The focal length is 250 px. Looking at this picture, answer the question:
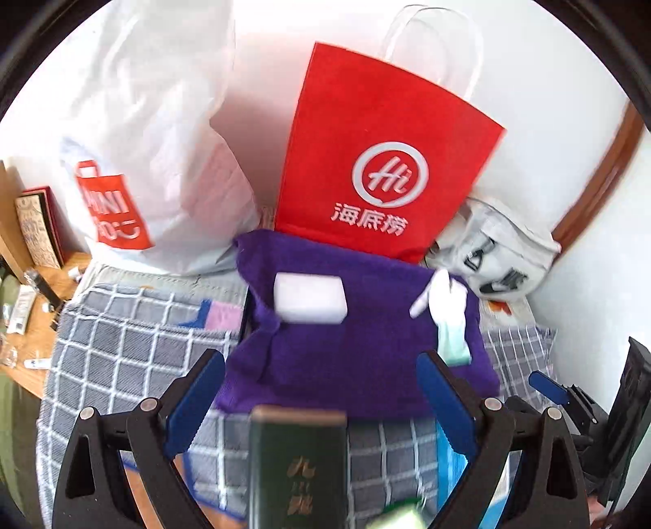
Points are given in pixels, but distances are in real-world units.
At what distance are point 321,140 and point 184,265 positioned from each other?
19.9cm

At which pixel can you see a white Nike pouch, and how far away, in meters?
(496, 252), 0.340 meters

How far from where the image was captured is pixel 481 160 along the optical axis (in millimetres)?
224

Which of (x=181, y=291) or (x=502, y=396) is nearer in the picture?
(x=181, y=291)

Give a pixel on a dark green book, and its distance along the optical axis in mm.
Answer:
[297, 468], 150 mm

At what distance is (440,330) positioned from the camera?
1.013 ft

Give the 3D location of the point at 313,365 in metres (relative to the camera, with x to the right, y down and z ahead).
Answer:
(-0.008, 0.090, 0.263)

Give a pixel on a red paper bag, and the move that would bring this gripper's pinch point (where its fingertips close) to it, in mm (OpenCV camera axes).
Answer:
(379, 162), offset (61, -161, 106)

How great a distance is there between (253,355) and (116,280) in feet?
0.700

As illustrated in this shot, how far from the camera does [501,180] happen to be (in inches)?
14.61

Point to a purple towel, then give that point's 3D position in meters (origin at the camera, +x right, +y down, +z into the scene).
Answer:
(350,342), at (0.035, 0.071, 0.291)

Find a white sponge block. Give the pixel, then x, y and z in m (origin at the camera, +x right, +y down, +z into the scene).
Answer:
(310, 298), at (-0.012, 0.018, 0.279)

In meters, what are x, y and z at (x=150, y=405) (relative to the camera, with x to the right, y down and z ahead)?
(-0.058, 0.042, 0.063)

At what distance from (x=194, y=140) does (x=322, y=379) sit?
254mm

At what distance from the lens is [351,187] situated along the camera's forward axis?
264 millimetres

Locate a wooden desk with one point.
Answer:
[37,318]

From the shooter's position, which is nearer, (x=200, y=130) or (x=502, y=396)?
(x=200, y=130)

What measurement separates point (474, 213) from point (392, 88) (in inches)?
9.11

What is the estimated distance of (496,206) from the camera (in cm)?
29.7

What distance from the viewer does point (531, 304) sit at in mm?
568

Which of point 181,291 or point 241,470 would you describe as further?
point 181,291

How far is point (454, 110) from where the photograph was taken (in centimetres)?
18.0

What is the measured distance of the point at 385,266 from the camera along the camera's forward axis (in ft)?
1.139
